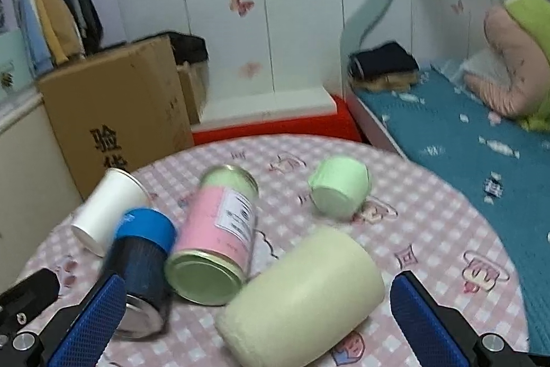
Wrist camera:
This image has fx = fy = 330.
To retreat from the white paper cup at x=106, y=210, should a gripper at the image's centre head left or right in the picture?
Answer:
right
Pushing the blue-black can at x=138, y=271 rightward: does that bring it nearer the image centre?
Answer:
yes
If someone wrongly assumed the cream cup at x=303, y=305 and the white paper cup at x=106, y=210 were equally far from the camera, would they overestimate or underestimate how big the white paper cup at x=106, y=210 is compared with the cream cup at x=303, y=305?
Answer:
underestimate
To make the small green cup at x=339, y=186 bump the blue-black can at x=138, y=271 by a sideways shove, should the shove go leftward or rightward, as the camera sees it?
Answer:
leftward
Which of the cream cup at x=303, y=305 or the pink-green can at x=217, y=242 would a right-to-left scan of the image pass over second?
Answer:
the pink-green can
If the camera image is displayed rotated a half-turn, which side, left or right, would the pink-green can at x=217, y=242 be on relative to the small green cup at x=339, y=186?
Answer:
right
